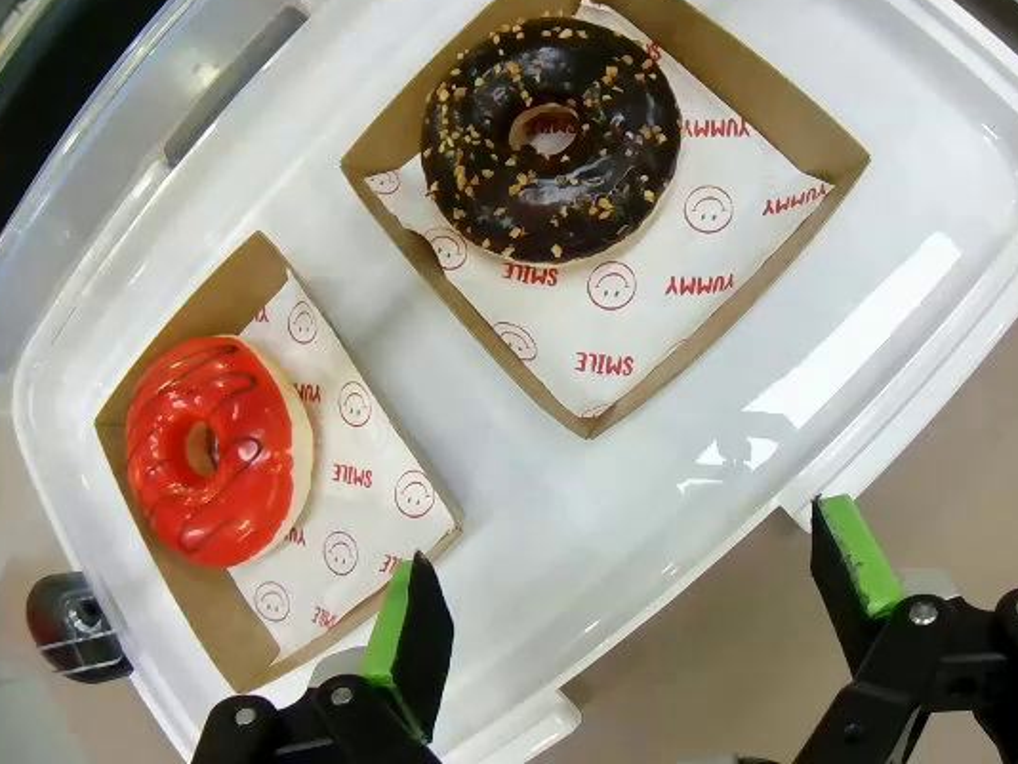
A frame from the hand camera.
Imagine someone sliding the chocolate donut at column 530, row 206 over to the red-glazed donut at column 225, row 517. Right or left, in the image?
Left.
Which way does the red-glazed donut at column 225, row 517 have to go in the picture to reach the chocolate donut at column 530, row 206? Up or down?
Up.
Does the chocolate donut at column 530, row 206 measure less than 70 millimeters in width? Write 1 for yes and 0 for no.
0
